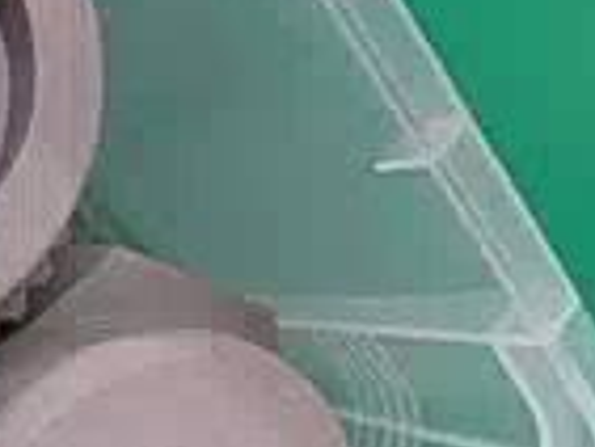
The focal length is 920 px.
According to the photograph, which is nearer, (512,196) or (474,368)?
(512,196)

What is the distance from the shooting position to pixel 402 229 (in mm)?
190

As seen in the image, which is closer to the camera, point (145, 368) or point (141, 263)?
point (145, 368)

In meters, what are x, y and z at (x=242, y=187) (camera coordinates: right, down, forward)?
(-0.013, -0.008, 0.221)

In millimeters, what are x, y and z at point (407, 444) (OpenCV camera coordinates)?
(29, 60, 241)

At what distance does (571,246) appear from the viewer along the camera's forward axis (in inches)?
15.94

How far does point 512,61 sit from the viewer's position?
385 millimetres

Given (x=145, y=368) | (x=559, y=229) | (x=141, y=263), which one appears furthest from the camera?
(x=559, y=229)

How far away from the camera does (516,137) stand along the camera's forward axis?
38.7 cm

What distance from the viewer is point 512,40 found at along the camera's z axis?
38.5 centimetres

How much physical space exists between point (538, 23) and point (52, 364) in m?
0.289

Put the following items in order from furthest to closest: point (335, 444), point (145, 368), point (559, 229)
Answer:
point (559, 229), point (335, 444), point (145, 368)

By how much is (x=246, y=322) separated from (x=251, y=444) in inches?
2.35

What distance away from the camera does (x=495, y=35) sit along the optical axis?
37.9 centimetres

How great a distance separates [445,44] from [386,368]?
0.170 meters

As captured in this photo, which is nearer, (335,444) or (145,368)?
(145,368)

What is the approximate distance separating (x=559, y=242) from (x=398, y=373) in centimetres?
19.3

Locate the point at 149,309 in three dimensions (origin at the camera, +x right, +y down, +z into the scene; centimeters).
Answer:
(-3.6, 2.1, 22.3)

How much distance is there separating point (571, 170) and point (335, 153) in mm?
247

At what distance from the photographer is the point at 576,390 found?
19.0 centimetres

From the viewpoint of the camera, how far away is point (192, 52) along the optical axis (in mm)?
193

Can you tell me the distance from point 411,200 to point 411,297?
0.110 feet

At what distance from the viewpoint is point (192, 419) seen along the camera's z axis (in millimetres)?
179
